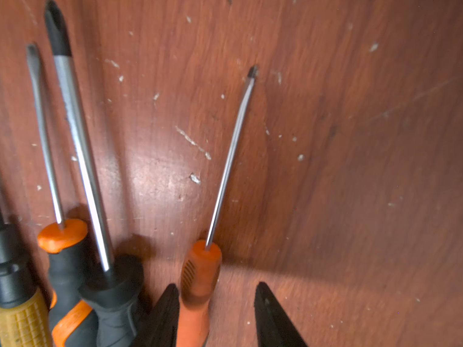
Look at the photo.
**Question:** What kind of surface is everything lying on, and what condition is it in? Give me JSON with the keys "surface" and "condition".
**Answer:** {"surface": "reddish-brown wood-look surface", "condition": "scratched and chipped"}

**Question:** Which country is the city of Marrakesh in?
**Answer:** Marrakesh is in Morocco.

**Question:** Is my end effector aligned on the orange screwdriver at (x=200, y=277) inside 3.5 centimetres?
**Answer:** Yep.

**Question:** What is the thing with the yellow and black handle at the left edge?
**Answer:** Probably a screwdriver, mostly out of view

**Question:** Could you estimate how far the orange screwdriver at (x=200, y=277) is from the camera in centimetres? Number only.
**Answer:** 9.1

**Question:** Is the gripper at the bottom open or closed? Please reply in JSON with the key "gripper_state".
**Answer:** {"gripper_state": "open"}

